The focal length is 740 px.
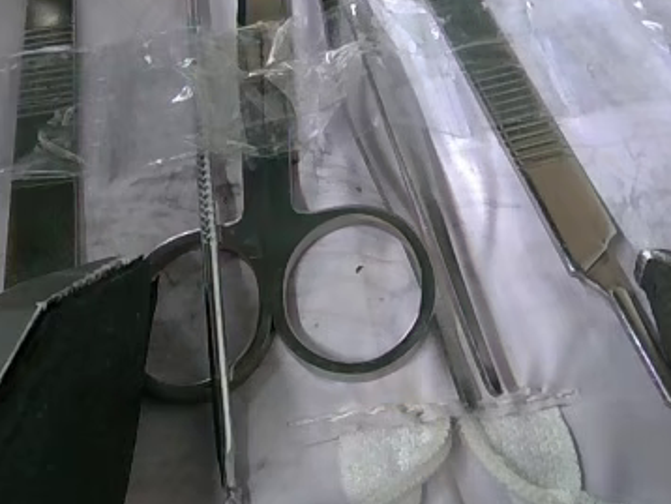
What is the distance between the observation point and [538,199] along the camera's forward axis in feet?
0.36

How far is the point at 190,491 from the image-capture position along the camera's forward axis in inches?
3.56

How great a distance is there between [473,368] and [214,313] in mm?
36

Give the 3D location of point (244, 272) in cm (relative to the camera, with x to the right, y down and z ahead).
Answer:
(-1.3, 0.3, 10.6)

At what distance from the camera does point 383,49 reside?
13.0 centimetres

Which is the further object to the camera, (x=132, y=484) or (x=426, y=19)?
(x=426, y=19)

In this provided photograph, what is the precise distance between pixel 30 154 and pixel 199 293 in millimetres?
40

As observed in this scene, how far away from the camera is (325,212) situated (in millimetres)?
112

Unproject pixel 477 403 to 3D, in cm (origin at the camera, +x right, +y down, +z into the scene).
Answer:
(1.8, 1.9, 9.4)

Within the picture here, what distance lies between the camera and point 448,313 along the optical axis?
102mm

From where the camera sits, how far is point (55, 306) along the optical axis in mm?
75

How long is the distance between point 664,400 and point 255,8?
0.316 ft

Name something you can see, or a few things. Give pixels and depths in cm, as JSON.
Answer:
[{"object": "flat handle", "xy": [40, 147], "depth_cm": 12.0}, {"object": "thin probe", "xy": [208, 276], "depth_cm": 10.5}]

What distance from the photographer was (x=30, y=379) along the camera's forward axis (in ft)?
0.21

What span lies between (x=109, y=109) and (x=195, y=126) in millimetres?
16

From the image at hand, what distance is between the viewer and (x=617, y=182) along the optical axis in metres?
0.11

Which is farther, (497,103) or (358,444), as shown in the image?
(497,103)

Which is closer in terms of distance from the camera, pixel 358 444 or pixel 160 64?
pixel 358 444
